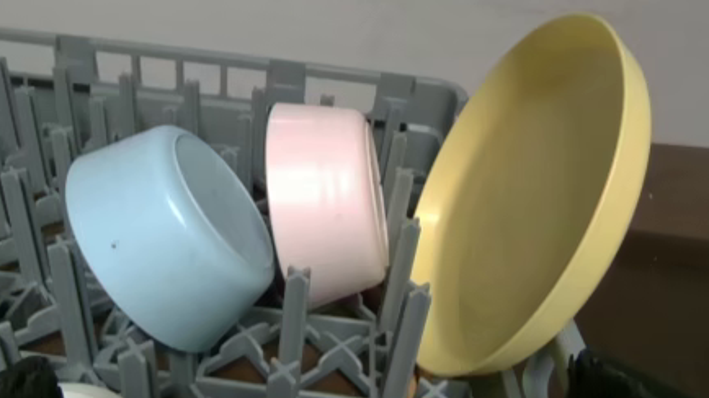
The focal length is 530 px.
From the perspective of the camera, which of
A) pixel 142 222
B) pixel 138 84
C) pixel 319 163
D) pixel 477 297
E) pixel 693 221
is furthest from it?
pixel 693 221

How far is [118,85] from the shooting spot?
45.9cm

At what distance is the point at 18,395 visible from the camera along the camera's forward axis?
0.252ft

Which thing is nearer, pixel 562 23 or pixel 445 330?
pixel 562 23

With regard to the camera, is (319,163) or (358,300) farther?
(358,300)

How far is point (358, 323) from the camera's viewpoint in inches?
12.41

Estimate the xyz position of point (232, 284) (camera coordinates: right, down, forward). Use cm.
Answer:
(-5.5, 3.9, 23.5)

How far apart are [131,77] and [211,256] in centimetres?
29.1

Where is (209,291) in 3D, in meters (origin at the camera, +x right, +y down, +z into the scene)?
(-0.064, 0.041, 0.229)

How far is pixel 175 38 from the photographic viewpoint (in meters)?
0.56

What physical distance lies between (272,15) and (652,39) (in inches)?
16.38

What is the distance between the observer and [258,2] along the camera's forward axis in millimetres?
547

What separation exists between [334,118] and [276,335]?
0.13 m

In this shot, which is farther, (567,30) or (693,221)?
(693,221)

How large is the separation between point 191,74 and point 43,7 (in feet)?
0.63

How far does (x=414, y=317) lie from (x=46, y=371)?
0.17m

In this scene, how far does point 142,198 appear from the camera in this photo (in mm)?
220

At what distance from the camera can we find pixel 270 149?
25.9cm

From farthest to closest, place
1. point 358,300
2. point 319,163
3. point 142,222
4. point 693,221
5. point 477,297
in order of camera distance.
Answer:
point 693,221
point 358,300
point 477,297
point 319,163
point 142,222

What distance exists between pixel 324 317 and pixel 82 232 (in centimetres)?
15.0

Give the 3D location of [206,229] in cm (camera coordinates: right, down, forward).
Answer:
(-6.4, 1.3, 22.5)

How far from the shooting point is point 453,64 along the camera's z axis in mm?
600

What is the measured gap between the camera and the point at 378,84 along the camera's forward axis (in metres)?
0.46
